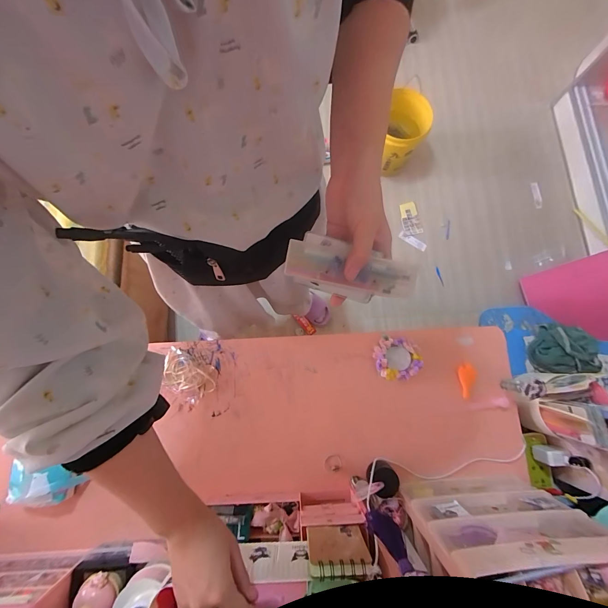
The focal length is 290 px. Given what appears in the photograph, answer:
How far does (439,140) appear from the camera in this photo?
155.9cm

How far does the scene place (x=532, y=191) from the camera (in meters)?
1.466

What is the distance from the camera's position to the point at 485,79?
1.642 metres

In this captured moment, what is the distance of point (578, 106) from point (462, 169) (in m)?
0.615

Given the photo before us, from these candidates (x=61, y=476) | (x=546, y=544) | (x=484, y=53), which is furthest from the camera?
(x=484, y=53)

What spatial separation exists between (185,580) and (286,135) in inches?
18.37

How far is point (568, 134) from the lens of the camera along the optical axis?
1480mm

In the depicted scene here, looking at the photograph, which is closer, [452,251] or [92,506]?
[92,506]

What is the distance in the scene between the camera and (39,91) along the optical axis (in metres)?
0.160

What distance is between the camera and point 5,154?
16.6 centimetres

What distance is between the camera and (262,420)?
57.5 cm

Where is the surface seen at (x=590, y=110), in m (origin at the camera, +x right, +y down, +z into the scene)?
(1.369, -0.926, 1.405)

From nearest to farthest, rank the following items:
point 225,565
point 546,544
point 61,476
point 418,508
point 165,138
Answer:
1. point 165,138
2. point 225,565
3. point 546,544
4. point 418,508
5. point 61,476

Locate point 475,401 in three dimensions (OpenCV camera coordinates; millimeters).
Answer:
(336, 190, 575)

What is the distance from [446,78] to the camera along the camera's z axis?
1.607 m

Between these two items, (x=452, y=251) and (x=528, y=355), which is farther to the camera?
(x=452, y=251)

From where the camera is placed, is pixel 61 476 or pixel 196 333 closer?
pixel 61 476

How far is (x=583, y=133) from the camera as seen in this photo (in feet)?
4.665

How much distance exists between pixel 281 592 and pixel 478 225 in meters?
1.636

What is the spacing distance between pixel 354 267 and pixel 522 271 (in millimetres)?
1473

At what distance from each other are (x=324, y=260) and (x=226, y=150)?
0.146 metres

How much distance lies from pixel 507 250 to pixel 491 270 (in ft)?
0.403

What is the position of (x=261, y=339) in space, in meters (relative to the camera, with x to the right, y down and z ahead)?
(-0.085, 0.071, 0.590)
